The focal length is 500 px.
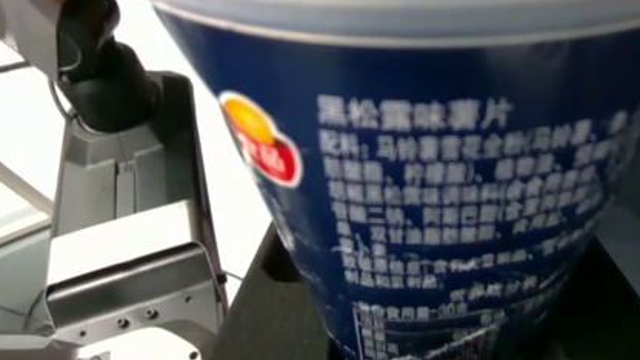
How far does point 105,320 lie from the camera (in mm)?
476

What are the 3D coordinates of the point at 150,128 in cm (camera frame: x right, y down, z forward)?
(-18.3, -5.7, 56.5)

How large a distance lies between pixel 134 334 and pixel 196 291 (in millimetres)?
59

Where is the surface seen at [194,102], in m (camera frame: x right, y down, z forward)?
(-0.147, -0.093, 0.612)

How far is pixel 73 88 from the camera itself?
0.53 metres

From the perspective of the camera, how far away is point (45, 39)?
0.47 metres

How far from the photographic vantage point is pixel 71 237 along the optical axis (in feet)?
1.64

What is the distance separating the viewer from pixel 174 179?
528 mm

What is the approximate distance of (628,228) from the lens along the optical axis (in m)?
0.26

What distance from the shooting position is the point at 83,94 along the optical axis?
53.0 centimetres

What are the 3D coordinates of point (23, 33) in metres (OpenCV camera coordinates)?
(-0.263, -0.133, 0.470)

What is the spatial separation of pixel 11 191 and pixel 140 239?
4.729 feet

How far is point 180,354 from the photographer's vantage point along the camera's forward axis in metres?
0.43

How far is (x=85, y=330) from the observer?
1.549 ft
